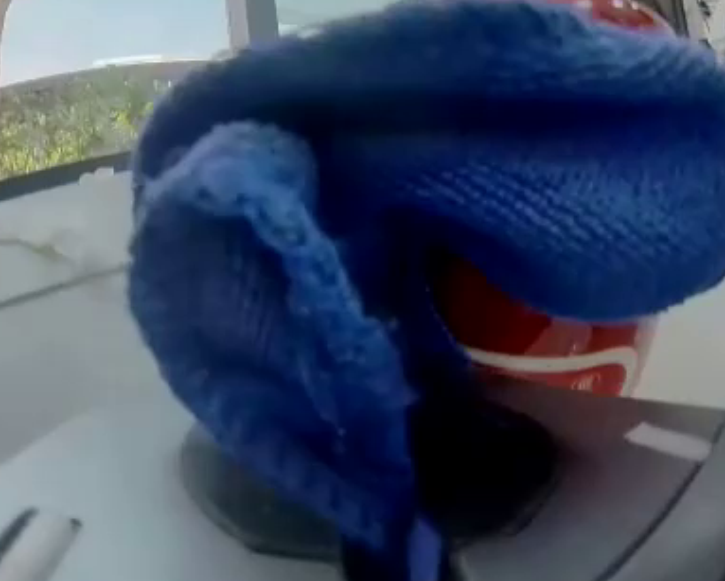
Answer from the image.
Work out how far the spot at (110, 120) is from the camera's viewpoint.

0.406 m

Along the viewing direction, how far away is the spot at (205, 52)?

0.462 m

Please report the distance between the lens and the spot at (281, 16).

0.513 m

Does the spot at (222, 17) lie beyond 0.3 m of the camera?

yep

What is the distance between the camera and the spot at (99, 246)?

0.222 m

